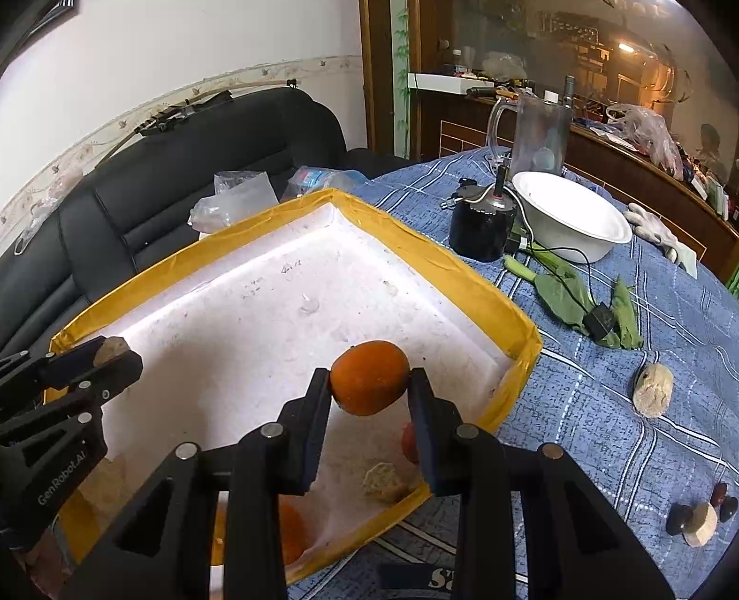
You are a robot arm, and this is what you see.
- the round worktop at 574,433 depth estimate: 13.7 centimeters.
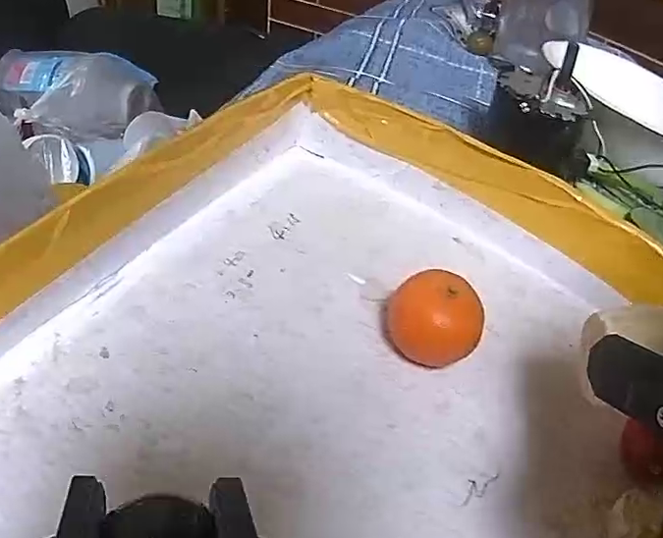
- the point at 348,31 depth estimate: 46.8 centimeters.
